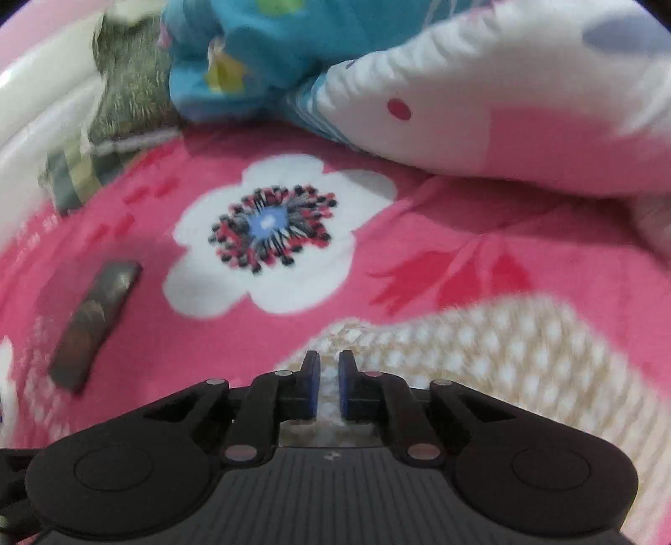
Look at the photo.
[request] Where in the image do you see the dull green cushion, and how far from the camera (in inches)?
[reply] <125, 92>, 17.7 inches
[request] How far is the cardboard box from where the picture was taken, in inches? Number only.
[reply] cardboard box not visible
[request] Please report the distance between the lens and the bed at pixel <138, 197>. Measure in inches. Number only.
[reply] 18.5
